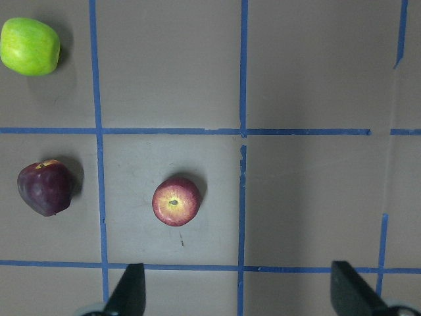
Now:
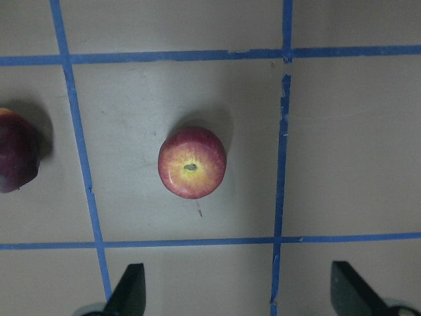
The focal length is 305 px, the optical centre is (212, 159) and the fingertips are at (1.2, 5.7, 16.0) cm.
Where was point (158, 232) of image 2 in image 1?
[149, 257]
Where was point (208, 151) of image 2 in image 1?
[185, 191]
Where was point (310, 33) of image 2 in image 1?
[257, 120]
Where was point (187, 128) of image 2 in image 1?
[174, 177]
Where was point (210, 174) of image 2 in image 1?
[186, 208]
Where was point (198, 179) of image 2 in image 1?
[178, 211]
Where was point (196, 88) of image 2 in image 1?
[182, 152]
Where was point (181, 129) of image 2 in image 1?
[170, 178]
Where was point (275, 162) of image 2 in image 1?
[237, 205]
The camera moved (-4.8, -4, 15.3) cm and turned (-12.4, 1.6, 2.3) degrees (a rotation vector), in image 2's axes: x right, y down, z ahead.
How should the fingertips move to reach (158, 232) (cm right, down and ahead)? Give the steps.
Match in image 1: (149, 257)
Lens distortion: small
Without the rotation = (149, 257) rotated by (12.4, -1.6, -2.3) degrees = (146, 191)
Disparity in y = 191 - 232 = -41 px
Pixels from centre = 191 - 159 = 32 px
Depth = (focal length * move down - pixels from centre * move ahead) / disparity = (305 * (-4) - 32 * 15.3) / (-41) = (-1220 - 489.6) / (-41) = -1709.6 / (-41) = 41.7 cm
Right of the camera = (x - centre x) * depth / focal length = (158 - 212) * 41.7 / 305 = -7.4 cm
Down from the camera = (y - centre y) * depth / focal length = (232 - 159) * 41.7 / 305 = 10.0 cm
Offset = (right, down, depth) - fingertips = (-7.4, 10.0, 41.7) - (1.2, 5.7, 16.0) = (-8.6, 4.3, 25.7) cm
If I closed now, would that point be between the fingertips? no
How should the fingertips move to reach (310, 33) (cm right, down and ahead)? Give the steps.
Match in image 1: (257, 120)
Lens distortion: small
Without the rotation = (257, 120) rotated by (12.4, -1.6, -2.3) degrees = (247, 48)
Disparity in x = 247 - 310 = -63 px
Pixels from centre = 247 - 212 = 35 px
Depth = (focal length * move right - pixels from centre * move ahead) / disparity = (305 * (-4.8) - 35 * 15.3) / (-63) = (-1464 - 535.5) / (-63) = -1999.5 / (-63) = 31.7 cm
Right of the camera = (x - centre x) * depth / focal length = (310 - 212) * 31.7 / 305 = 10.2 cm
Down from the camera = (y - centre y) * depth / focal length = (33 - 159) * 31.7 / 305 = -13.1 cm
Offset = (right, down, depth) - fingertips = (10.2, -13.1, 31.7) - (1.2, 5.7, 16.0) = (9.0, -18.8, 15.7) cm
If I closed now, would that point be between the fingertips? no
